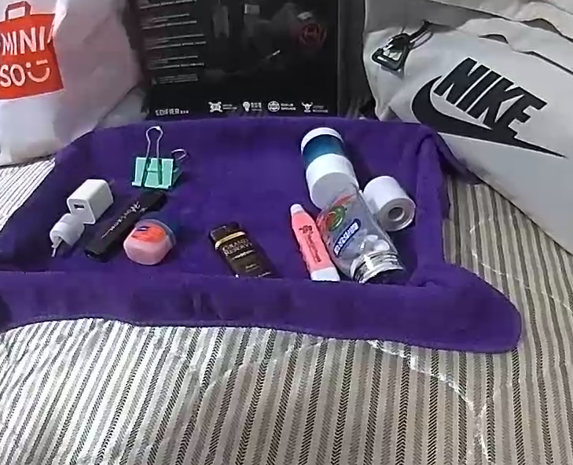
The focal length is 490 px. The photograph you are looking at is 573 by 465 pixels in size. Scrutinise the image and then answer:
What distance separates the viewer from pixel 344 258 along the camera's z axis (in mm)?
294

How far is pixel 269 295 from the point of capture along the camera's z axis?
0.867 feet

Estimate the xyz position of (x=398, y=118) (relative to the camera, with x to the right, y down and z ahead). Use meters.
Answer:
(0.101, -0.111, 0.442)

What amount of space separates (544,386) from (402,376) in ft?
0.27

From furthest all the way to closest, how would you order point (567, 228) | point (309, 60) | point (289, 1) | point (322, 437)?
point (309, 60) > point (289, 1) > point (567, 228) > point (322, 437)

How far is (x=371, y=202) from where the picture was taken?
0.33m

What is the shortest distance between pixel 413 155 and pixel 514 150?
8.4 centimetres

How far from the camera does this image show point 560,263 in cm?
31.1

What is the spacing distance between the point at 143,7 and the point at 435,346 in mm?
424

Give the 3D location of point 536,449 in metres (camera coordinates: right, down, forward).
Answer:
(0.128, 0.107, 0.205)

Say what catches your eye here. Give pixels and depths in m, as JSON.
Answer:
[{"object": "purple towel", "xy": [214, 292], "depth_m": 0.270}, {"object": "striped quilted bed", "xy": [341, 450], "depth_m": 0.220}]

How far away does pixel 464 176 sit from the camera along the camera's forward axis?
389 millimetres

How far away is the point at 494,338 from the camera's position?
0.822ft

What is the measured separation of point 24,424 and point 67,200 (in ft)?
0.64

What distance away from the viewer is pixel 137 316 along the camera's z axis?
11.53 inches

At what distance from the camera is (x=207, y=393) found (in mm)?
254

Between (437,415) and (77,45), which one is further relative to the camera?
(77,45)

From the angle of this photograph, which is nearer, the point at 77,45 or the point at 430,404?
the point at 430,404
